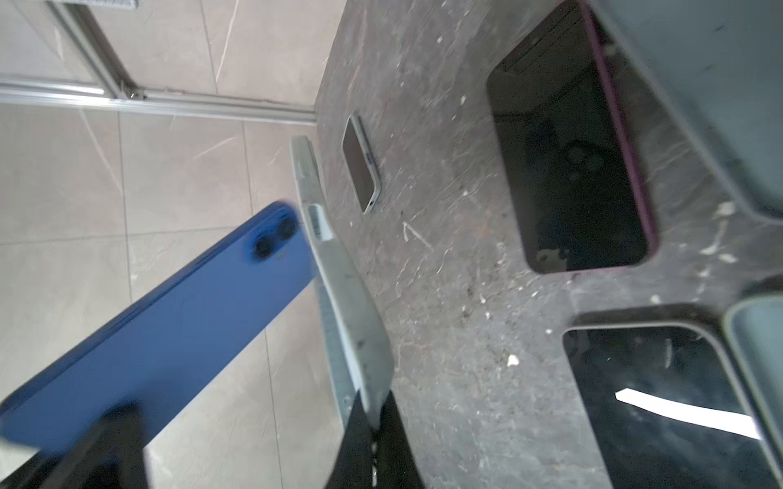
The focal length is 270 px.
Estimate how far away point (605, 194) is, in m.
0.153
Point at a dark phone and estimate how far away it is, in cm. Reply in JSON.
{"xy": [580, 206], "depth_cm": 16.5}
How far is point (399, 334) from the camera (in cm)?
40.6
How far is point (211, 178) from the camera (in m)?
0.671
